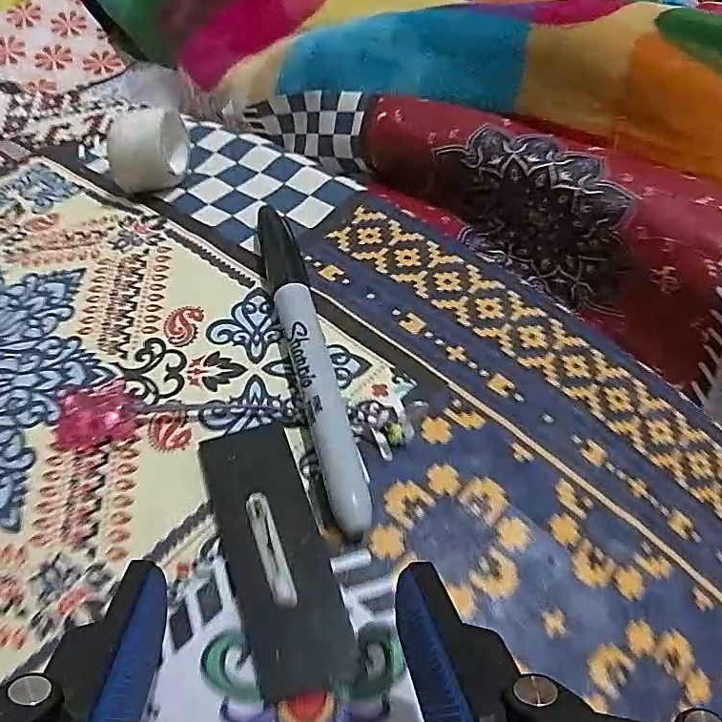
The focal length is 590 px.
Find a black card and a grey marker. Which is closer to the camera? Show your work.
Black card: at (294, 618), depth ≈ 13.8 cm
Grey marker: at (316, 381), depth ≈ 16.5 cm
Depths: 13.8 < 16.5
Closer: black card
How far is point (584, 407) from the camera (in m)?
0.166
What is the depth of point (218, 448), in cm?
16.4
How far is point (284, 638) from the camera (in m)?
0.136
